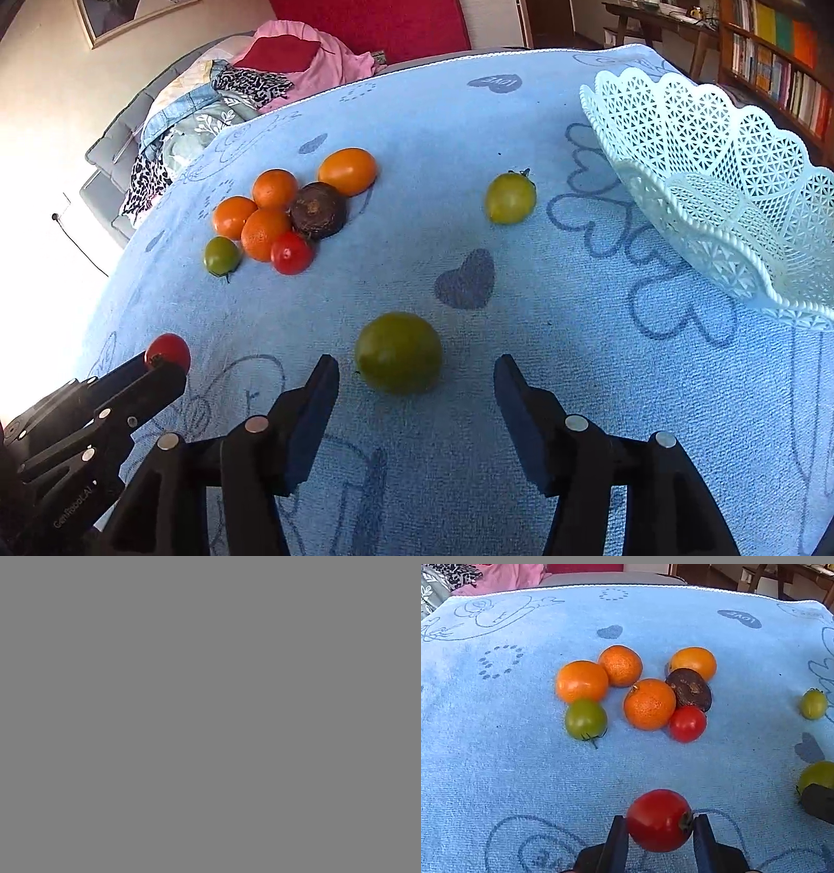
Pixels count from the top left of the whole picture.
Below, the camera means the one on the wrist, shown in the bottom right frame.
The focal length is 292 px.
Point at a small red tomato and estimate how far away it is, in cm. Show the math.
Pixel: (687, 723)
Opposite edges: (678, 741), (696, 706)
Span in the image = √((696 - 678)² + (741 - 706)²) = 39 px
Physical span ≈ 2.8 cm
Depth = focal length × physical span / span in the image = 292 × 2.8 / 39 = 21.0 cm
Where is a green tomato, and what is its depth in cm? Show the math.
Pixel: (586, 719)
Opposite edges: (564, 720), (607, 720)
Span in the image = 607 - 564 = 43 px
Physical span ≈ 3.0 cm
Depth = focal length × physical span / span in the image = 292 × 3.0 / 43 = 20.4 cm
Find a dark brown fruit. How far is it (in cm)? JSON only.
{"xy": [690, 690], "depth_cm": 22.4}
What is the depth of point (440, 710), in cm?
20.1
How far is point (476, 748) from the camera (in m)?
0.180
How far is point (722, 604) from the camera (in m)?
0.449
